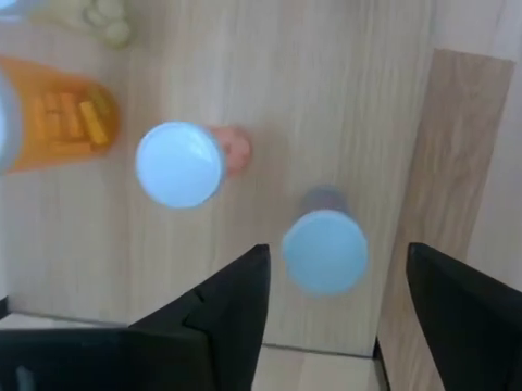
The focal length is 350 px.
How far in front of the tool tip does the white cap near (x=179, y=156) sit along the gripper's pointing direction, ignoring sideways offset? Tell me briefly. I'd say 0.007 meters.
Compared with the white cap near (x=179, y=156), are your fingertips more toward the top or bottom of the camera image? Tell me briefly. The fingertips are nearer the bottom of the camera image than the white cap near (x=179, y=156).
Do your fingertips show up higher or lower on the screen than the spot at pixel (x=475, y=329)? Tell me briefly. In the shot, the fingertips appear higher than the spot at pixel (x=475, y=329).
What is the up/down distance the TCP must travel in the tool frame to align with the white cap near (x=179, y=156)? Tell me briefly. Approximately 0.031 meters up.
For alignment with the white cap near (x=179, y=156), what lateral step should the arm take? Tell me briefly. Probably 0.048 meters left.
